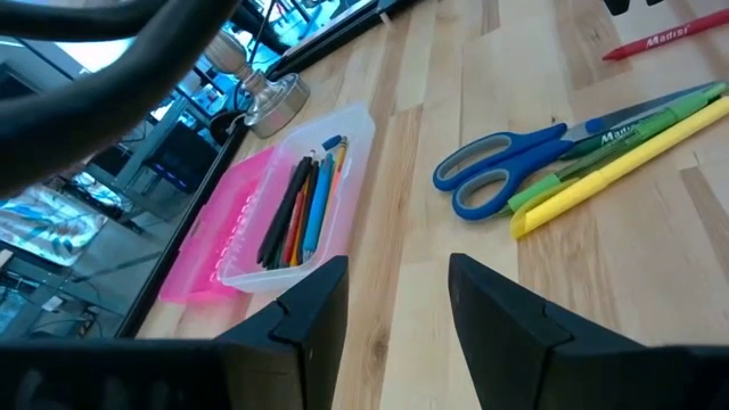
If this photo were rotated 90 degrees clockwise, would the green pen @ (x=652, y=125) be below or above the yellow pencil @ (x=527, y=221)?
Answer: below
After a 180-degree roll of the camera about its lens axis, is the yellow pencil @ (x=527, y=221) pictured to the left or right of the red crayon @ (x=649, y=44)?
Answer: right
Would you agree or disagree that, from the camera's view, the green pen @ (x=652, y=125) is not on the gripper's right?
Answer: disagree
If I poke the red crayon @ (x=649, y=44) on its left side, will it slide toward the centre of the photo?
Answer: no
